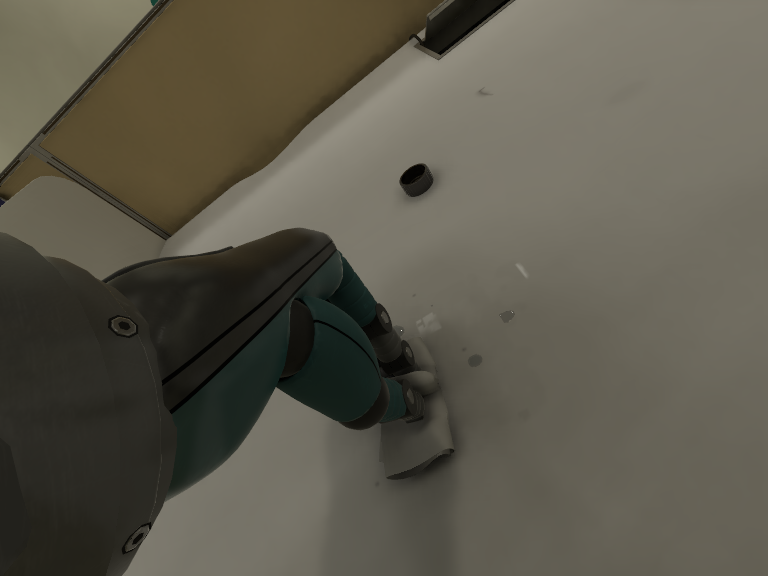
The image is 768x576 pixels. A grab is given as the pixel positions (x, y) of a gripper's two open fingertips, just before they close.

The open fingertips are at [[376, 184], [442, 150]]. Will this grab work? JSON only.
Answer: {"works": false, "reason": "misses"}

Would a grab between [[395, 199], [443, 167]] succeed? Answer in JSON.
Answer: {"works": true}

